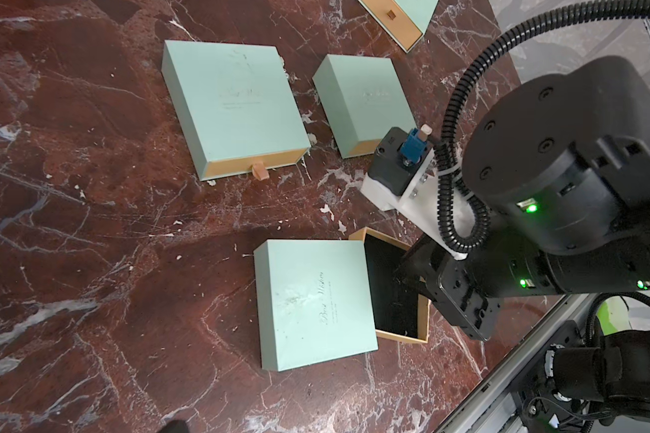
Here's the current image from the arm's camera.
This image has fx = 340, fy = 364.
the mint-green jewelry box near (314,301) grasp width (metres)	0.09
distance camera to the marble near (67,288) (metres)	0.22
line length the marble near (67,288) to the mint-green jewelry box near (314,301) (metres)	0.16
